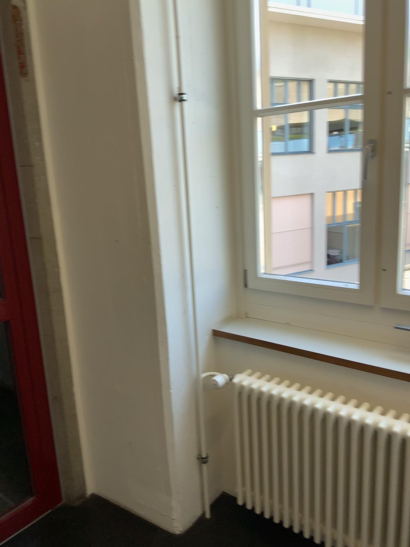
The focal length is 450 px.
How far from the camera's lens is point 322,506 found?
5.76ft

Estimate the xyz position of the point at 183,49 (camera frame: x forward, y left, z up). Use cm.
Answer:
(171, 8, 82)

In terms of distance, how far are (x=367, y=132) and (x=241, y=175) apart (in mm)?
584

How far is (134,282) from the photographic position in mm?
1867

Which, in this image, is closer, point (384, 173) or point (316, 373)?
point (384, 173)

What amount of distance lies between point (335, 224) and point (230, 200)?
2.71 m

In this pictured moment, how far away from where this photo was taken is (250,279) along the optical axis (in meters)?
2.17

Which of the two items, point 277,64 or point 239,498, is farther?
point 277,64

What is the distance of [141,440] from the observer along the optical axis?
206 centimetres

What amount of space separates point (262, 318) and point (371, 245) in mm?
635

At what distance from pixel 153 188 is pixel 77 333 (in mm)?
864

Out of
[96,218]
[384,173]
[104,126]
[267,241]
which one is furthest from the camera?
[267,241]

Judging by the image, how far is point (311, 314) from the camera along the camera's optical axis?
2020mm

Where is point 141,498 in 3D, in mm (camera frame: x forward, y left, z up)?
(2141, 298, -1085)

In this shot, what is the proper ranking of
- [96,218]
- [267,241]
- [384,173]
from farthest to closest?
[267,241]
[96,218]
[384,173]

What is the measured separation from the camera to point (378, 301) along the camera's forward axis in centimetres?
181

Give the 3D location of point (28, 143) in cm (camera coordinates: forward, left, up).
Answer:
(193, 75, 53)

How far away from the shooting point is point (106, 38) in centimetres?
169

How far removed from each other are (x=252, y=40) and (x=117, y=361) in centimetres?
150

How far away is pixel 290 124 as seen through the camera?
93.3 inches

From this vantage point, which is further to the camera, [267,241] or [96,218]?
[267,241]

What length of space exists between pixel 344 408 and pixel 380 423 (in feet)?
0.46

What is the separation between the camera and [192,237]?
1.86m
